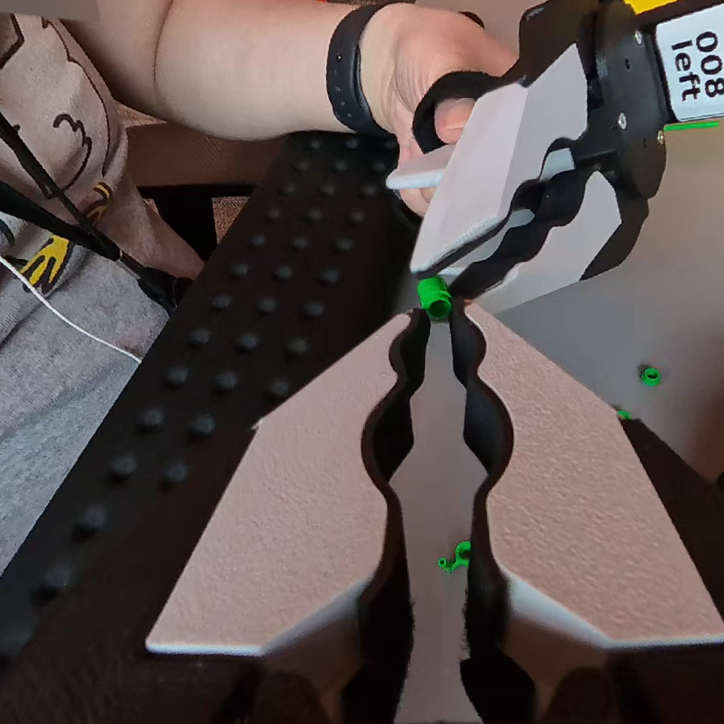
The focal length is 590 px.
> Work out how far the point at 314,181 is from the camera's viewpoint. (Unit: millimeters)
333 mm
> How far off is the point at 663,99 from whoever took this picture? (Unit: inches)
8.9 in
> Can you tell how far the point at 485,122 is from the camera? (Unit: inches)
6.4 in
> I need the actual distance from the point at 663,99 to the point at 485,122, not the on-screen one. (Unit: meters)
0.119 m
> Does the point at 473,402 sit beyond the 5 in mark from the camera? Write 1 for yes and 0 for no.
0
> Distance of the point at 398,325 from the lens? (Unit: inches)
4.8 in
